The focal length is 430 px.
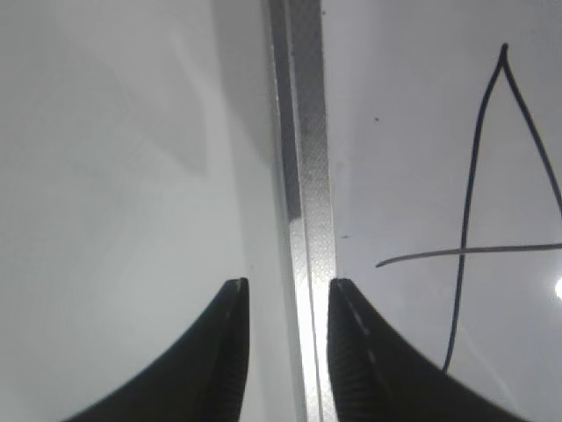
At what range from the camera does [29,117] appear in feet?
0.591

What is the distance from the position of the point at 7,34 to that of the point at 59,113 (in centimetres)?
3.4

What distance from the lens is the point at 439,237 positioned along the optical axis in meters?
0.221

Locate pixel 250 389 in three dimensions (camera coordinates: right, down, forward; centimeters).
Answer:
(-1.7, 10.5, 23.7)

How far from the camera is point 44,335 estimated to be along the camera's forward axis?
0.211m

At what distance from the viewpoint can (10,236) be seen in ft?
0.637

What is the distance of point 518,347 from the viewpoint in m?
0.250

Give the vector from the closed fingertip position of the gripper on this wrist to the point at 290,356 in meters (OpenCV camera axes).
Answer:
(0.002, 0.050, 0.113)

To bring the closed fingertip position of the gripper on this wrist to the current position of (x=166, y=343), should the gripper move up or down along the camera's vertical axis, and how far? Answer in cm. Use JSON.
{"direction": "down", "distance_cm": 3.9}

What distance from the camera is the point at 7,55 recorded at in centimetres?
17.3

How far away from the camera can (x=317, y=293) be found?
21.6cm

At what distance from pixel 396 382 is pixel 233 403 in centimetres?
3.8

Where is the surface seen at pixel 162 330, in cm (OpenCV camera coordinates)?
(-5.9, 6.7, 21.7)

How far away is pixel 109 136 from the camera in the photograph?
0.610 feet

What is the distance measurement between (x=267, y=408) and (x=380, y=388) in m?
0.194

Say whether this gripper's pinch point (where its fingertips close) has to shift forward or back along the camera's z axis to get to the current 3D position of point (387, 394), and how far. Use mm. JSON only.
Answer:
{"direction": "back", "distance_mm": 53}

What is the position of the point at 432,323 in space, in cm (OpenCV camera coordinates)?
(8.3, 6.9, 23.8)

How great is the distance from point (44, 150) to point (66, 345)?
0.097 metres

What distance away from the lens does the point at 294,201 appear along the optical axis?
20.3 centimetres

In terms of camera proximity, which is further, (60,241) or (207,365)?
(60,241)

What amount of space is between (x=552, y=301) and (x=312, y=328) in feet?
0.449

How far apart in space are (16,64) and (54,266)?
89mm

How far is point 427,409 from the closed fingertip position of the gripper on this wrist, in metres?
0.060

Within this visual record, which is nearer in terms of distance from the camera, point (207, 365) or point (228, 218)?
point (207, 365)

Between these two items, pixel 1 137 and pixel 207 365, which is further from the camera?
pixel 1 137
